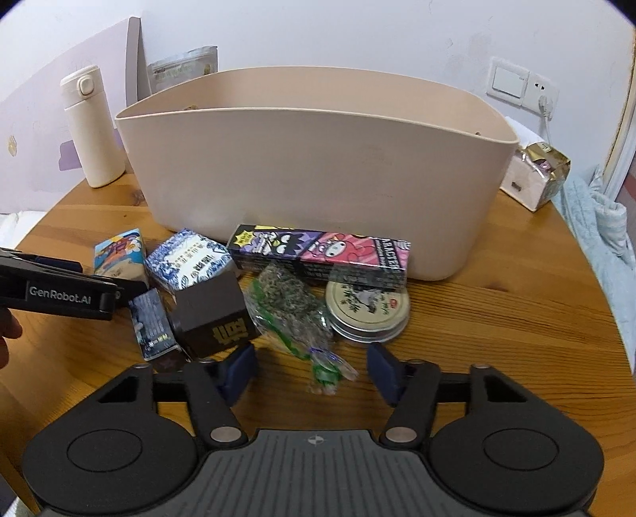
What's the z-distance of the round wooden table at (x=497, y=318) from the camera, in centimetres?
Somewhere near 18.9 centimetres.
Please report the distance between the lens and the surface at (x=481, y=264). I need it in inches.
Maybe 9.0 inches.
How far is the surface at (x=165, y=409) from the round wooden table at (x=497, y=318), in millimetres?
Roughly 227 millimetres.
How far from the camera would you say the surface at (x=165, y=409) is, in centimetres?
Maybe 13.5 centimetres.
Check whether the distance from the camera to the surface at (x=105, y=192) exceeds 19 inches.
No
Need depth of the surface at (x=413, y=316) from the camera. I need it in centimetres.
Around 19.2 centimetres.
